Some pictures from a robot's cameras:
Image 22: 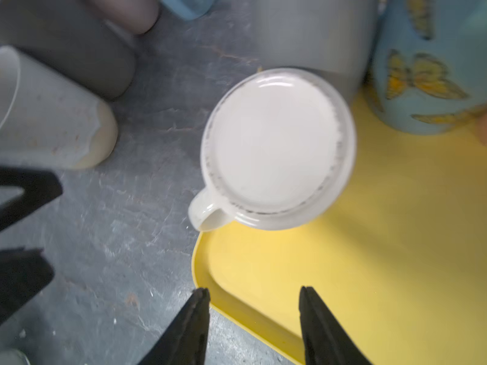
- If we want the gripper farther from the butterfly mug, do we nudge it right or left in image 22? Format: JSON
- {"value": "left"}
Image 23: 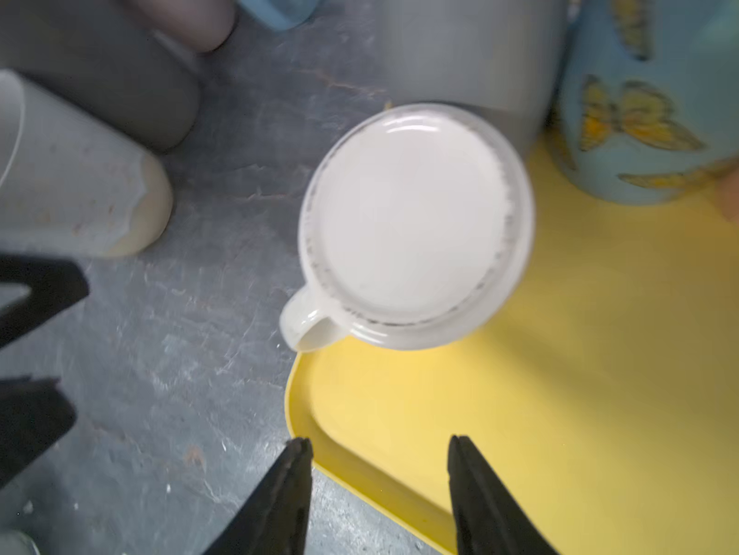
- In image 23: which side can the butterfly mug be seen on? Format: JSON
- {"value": "right"}
